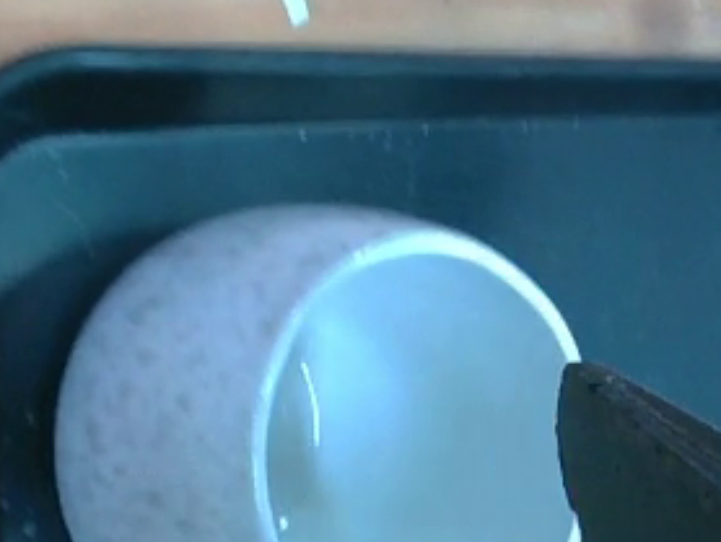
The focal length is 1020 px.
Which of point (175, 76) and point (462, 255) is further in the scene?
point (175, 76)

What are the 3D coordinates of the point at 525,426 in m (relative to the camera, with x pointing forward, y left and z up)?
(0.206, -0.032, -0.031)

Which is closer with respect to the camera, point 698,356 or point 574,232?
point 574,232

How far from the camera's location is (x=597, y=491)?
0.134 meters

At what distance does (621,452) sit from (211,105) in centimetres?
14.8

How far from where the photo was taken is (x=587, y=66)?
30.6cm

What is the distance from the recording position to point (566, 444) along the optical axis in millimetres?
148

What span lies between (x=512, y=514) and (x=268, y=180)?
106mm

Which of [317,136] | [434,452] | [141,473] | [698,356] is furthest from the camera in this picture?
[698,356]

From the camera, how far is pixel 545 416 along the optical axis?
203 millimetres

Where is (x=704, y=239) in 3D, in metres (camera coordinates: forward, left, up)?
(0.369, -0.120, 0.011)

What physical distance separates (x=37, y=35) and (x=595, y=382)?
15.5 cm

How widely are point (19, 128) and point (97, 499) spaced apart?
0.085 m

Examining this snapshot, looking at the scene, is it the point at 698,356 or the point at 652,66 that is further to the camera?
the point at 698,356

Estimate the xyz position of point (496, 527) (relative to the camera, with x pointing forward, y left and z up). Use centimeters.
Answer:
(20.3, -2.6, -5.0)

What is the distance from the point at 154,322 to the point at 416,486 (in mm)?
73

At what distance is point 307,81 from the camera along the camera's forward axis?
248 millimetres

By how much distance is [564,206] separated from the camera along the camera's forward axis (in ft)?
1.072

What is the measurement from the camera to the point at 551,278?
321 millimetres

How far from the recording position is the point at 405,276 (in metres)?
0.200

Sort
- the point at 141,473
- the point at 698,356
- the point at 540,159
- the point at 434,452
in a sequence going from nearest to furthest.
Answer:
the point at 141,473
the point at 434,452
the point at 540,159
the point at 698,356

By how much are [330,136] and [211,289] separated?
110 millimetres

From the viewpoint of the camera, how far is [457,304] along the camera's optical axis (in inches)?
8.02
